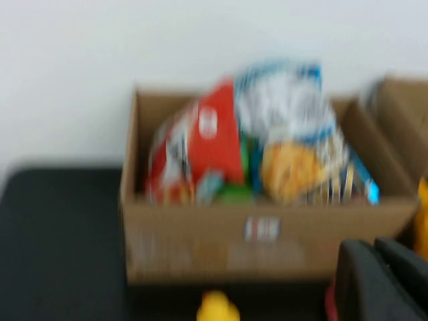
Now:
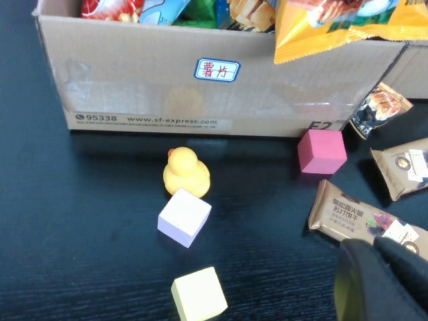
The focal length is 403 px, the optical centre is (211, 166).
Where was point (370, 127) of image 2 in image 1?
hidden
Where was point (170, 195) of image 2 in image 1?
out of view
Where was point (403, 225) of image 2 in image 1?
out of view
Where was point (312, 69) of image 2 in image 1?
[342, 227]
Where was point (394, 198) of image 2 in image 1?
out of view
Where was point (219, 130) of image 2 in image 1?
[262, 277]
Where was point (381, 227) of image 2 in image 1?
out of view
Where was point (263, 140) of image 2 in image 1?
[304, 285]
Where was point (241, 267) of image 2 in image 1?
out of view
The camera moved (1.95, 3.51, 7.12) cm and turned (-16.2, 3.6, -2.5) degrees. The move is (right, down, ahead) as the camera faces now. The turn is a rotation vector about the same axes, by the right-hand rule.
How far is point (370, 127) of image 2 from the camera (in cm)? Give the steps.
Same point in image 1: hidden, so can't triangulate
Estimated depth: about 49.5 cm
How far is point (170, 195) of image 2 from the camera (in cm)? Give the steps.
Same point in image 1: out of view, so can't triangulate
Estimated depth: about 42.1 cm
